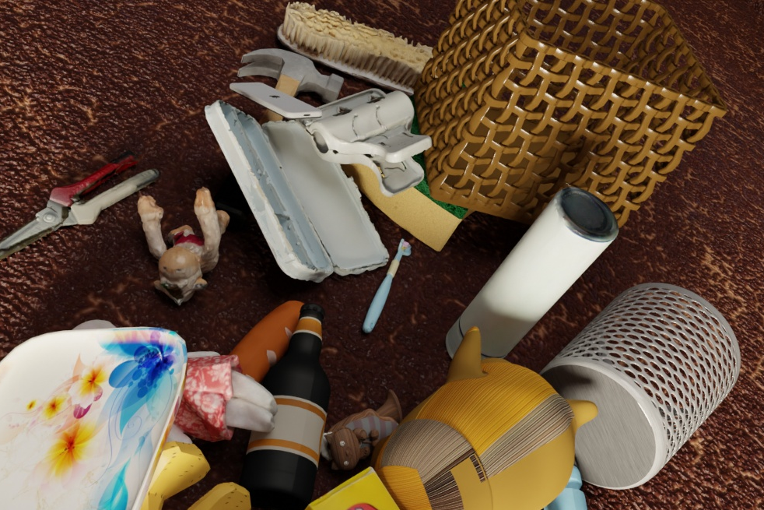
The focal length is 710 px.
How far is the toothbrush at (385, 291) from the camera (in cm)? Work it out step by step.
Opposite edges: (407, 242), (364, 332)
Real size parallel to the image plane: about 11.2 cm
Apparent size = sqrt((407 - 364)^2 + (332 - 242)^2) = 100 px
Depth = focal length * real size / apparent size = 710 * 11.2 / 100 = 79.5 cm
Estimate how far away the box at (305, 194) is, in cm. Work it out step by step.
Opposite edges: (221, 100), (311, 281)
Real size parallel to the image plane: about 21.8 cm
Apparent size = sqrt((311 - 221)^2 + (281 - 100)^2) = 202 px
Depth = focal length * real size / apparent size = 710 * 21.8 / 202 = 76.6 cm
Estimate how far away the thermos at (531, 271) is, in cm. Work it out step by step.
Opposite edges: (592, 195), (450, 357)
Real size parallel to the image plane: about 21.4 cm
Apparent size = sqrt((592 - 450)^2 + (357 - 195)^2) = 215 px
Depth = focal length * real size / apparent size = 710 * 21.4 / 215 = 70.7 cm
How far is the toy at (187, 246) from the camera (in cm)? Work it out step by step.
Opposite edges: (198, 188), (198, 290)
Real size parallel to the image plane: about 9.7 cm
Apparent size = 290 - 188 = 102 px
Depth = focal length * real size / apparent size = 710 * 9.7 / 102 = 67.5 cm
